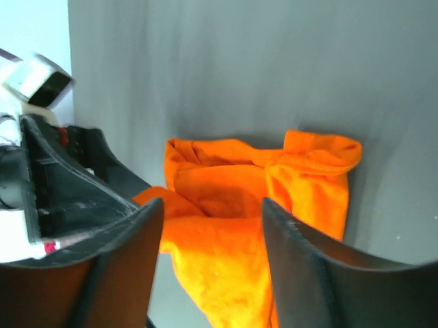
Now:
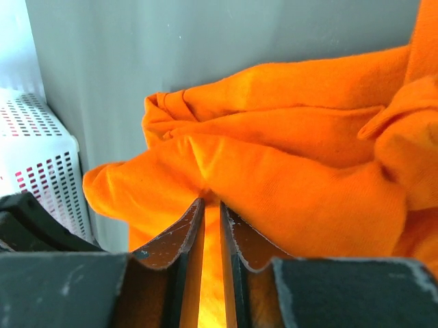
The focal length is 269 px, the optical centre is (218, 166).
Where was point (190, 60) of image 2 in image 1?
[190, 117]
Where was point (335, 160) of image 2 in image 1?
[257, 164]
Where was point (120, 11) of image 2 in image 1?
[147, 87]
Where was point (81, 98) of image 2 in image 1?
[109, 139]
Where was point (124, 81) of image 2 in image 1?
[146, 128]
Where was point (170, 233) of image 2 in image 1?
on the gripper
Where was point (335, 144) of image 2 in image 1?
[256, 156]
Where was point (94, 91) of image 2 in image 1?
[121, 134]
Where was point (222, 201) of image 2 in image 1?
moved
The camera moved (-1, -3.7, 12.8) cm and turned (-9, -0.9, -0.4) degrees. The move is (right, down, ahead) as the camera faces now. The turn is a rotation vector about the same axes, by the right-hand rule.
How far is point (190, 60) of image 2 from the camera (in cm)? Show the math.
In image 1: (190, 117)
Lens distortion: small
Without the rotation = (190, 117) rotated by (9, 0.9, 0.4) degrees = (194, 72)
Parallax in y = 72 − 60 = 12 px
Pixels from centre = 72 − 166 = -94 px
Depth = (focal length × move down − pixels from centre × move ahead) / parallax = (269 × (-3.7) − (-94) × 12.8) / 12 = (-995.3 − (-1203.2)) / 12 = 207.9 / 12 = 17.3 cm
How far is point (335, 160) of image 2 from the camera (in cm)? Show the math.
In image 1: (257, 164)
Lens distortion: small
Without the rotation = (257, 164) rotated by (9, 0.9, 0.4) degrees = (262, 122)
Parallax in x = 262 − 335 = -73 px
Pixels from centre = 262 − 218 = 44 px
Depth = (focal length × move right − pixels from centre × move ahead) / parallax = (269 × (-1) − 44 × 12.8) / (-73) = (-269 − 563.2) / (-73) = -832.2 / (-73) = 11.4 cm
